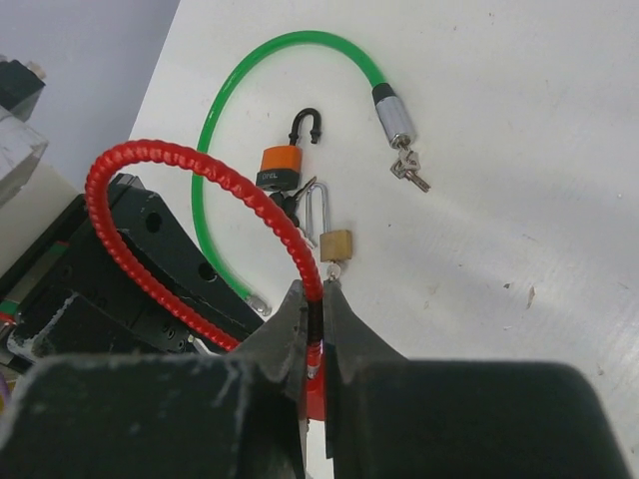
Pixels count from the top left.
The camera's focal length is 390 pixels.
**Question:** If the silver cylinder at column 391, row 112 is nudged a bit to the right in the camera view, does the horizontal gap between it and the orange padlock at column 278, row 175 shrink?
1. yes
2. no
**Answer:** 2

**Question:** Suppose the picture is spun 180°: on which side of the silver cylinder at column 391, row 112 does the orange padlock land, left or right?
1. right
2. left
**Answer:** 1

